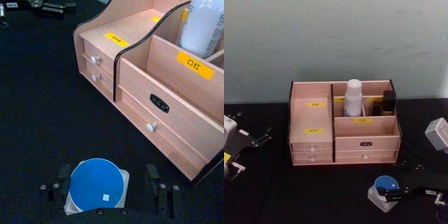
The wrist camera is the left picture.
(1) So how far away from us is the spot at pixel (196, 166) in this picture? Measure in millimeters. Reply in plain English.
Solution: The distance between the lens and the spot at pixel (196, 166) is 234 mm.
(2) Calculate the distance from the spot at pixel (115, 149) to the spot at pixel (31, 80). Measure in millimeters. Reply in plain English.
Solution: A straight line from the spot at pixel (115, 149) to the spot at pixel (31, 80) would be 224 mm long.
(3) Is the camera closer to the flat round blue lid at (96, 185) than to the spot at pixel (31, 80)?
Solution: Yes.
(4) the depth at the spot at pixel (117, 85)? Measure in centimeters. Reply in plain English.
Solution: The depth of the spot at pixel (117, 85) is 28.6 cm.
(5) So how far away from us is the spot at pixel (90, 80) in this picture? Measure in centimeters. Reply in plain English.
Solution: Seen from the camera, the spot at pixel (90, 80) lies at a depth of 34.9 cm.
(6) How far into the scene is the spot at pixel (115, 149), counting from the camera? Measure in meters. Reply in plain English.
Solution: Looking through the camera, the spot at pixel (115, 149) is about 0.262 m away.
